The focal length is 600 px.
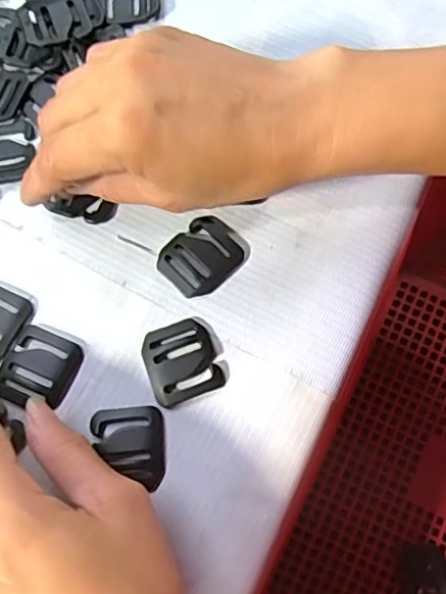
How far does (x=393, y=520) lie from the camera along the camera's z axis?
385 millimetres

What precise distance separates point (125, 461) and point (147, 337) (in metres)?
0.06

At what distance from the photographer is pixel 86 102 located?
22.9 cm

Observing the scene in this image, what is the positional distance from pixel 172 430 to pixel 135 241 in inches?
3.59

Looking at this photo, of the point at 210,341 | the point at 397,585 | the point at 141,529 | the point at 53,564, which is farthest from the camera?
the point at 397,585

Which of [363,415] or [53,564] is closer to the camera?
[53,564]

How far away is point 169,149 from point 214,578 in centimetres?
16.7

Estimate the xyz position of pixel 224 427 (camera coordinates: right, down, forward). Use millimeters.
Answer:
(1, 57, 258)

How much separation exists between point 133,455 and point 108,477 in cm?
3.0

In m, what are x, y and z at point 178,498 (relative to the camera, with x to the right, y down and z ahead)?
(-0.019, 0.085, 0.249)

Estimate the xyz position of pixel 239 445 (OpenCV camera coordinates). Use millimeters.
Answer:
(7, 64, 255)

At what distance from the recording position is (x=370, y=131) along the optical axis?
8.87 inches

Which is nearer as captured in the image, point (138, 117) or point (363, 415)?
point (138, 117)

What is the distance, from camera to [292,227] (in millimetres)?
283

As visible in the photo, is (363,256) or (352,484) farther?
(352,484)

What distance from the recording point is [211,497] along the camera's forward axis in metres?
0.25

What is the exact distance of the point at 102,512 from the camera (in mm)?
212

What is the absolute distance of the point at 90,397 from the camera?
26.5cm

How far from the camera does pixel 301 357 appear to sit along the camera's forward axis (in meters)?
0.26

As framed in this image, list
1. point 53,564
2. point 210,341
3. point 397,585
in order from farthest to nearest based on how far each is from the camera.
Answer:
point 397,585, point 210,341, point 53,564

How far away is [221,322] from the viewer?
0.894ft

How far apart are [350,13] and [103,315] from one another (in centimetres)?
20.4

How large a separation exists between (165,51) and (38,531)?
173 millimetres
